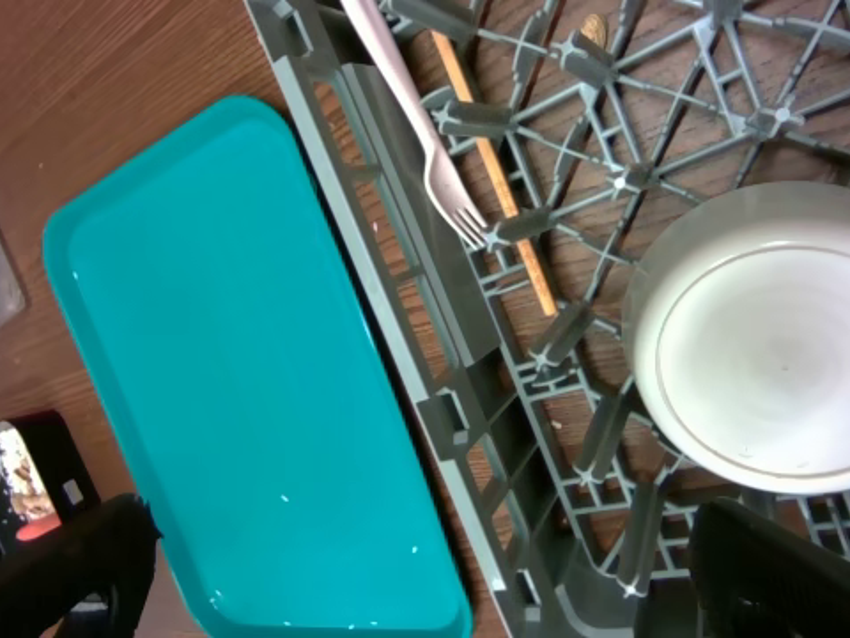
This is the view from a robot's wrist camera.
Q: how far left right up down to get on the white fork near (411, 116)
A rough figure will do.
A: Left by 1 centimetre / up by 4 centimetres.
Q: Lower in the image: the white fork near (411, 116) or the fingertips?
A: In the image, the fingertips appear lower than the white fork near (411, 116).
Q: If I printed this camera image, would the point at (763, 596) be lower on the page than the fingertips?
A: Yes.
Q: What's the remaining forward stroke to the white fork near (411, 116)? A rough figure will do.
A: 24 centimetres.
